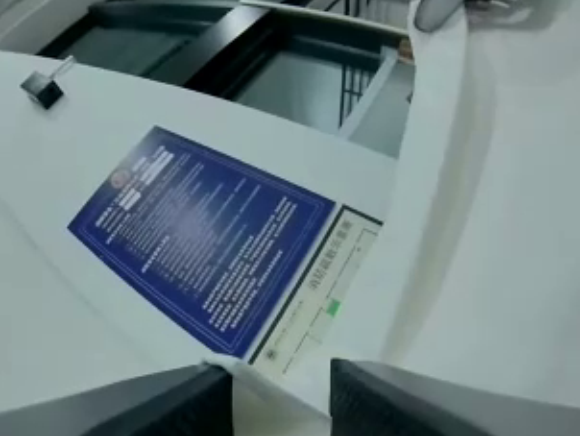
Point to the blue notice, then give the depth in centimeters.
(204, 237), 48 centimeters
